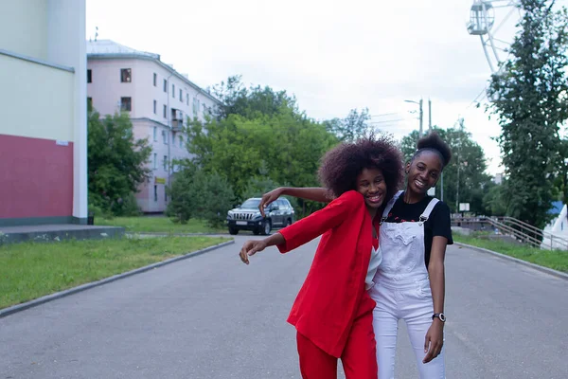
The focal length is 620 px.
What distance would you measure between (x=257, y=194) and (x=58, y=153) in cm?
1486

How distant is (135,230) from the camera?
2964 centimetres

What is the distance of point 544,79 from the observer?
27.0 m

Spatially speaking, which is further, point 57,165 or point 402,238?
point 57,165

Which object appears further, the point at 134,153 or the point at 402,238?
the point at 134,153

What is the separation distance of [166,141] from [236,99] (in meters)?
10.6

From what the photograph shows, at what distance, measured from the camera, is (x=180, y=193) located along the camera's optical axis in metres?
33.1

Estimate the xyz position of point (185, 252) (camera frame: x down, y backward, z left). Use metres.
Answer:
(1.78, -17.64, 2.79)

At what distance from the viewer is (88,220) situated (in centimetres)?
2378

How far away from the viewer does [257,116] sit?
184ft

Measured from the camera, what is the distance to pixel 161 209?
62.1m

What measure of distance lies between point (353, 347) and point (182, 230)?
27816 mm

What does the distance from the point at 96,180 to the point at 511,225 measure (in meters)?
33.6

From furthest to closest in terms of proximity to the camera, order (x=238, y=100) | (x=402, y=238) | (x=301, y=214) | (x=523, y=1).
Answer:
(x=238, y=100) > (x=301, y=214) > (x=523, y=1) > (x=402, y=238)

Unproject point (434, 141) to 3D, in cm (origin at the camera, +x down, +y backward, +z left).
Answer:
(-26, -342, -83)

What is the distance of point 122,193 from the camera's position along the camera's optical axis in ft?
167

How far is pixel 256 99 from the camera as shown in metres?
68.0

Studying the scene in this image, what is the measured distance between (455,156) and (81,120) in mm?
60092

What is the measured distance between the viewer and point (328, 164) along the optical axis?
3.34 meters

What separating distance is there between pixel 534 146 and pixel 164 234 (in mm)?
16392

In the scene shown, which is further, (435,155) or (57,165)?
(57,165)

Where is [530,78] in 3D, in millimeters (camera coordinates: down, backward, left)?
(-4816, -27031, -10676)

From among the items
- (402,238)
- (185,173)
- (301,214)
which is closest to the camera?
(402,238)
